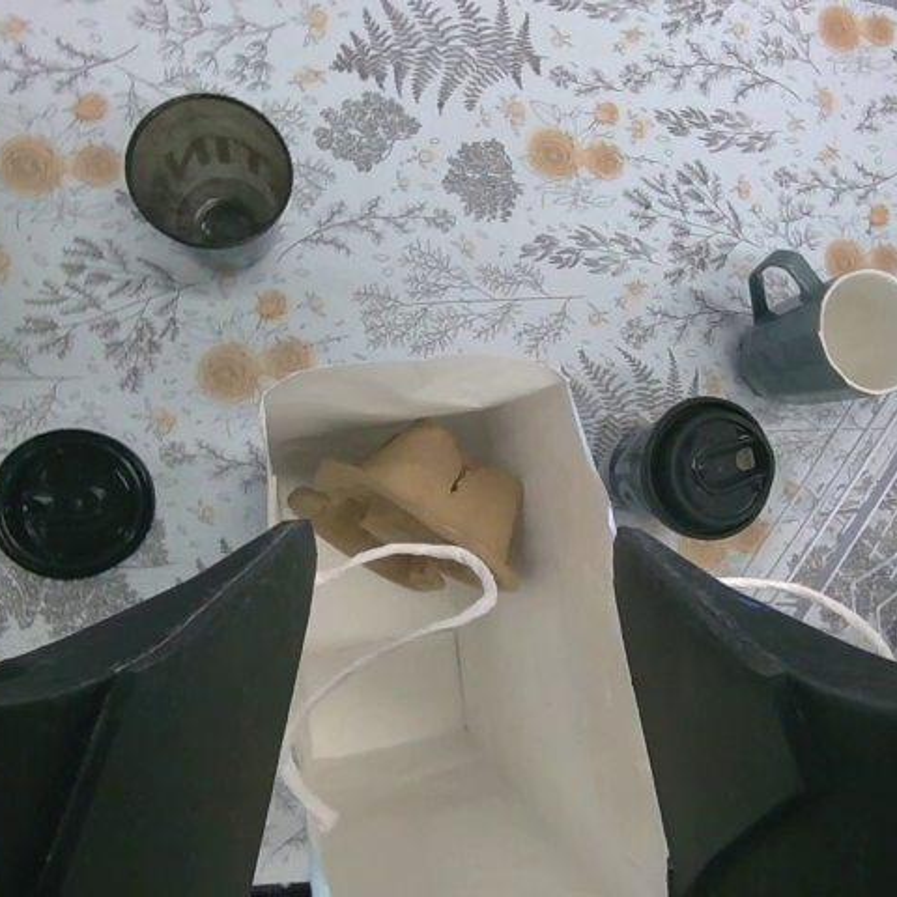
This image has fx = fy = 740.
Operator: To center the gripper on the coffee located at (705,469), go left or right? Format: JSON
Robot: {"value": "right"}
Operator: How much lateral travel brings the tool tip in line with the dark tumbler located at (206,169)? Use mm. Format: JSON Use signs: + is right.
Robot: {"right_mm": -170}
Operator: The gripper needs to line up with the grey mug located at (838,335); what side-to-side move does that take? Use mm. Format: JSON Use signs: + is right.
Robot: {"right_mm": 252}
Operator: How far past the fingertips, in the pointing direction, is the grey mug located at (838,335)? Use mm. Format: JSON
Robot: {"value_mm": 300}
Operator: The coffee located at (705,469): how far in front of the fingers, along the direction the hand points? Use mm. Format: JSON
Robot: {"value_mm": 199}
